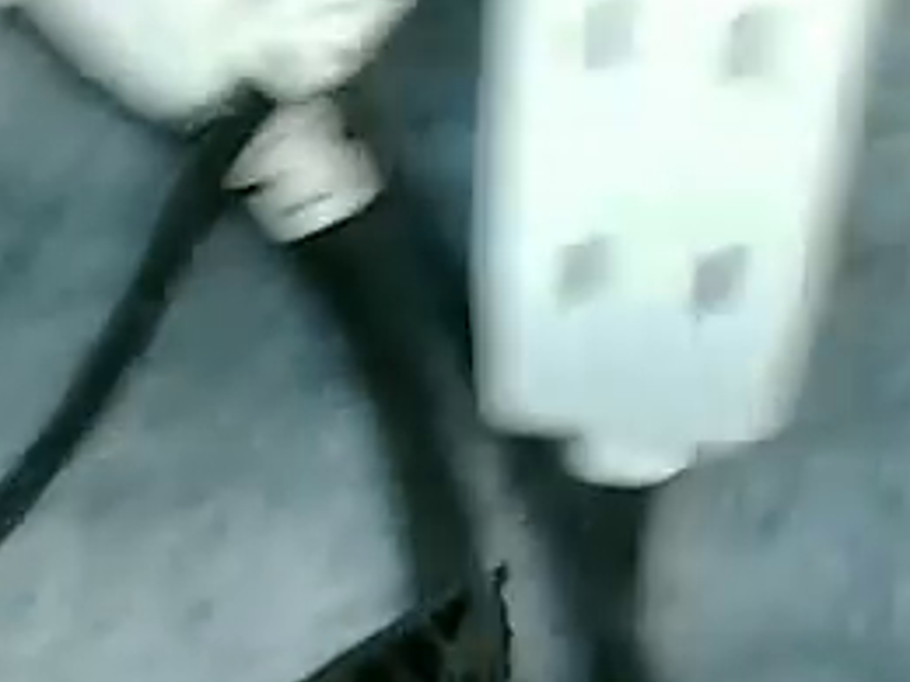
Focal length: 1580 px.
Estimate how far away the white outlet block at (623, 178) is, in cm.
16.9
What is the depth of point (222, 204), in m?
0.178
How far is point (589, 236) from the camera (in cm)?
16.7
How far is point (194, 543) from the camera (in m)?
0.192
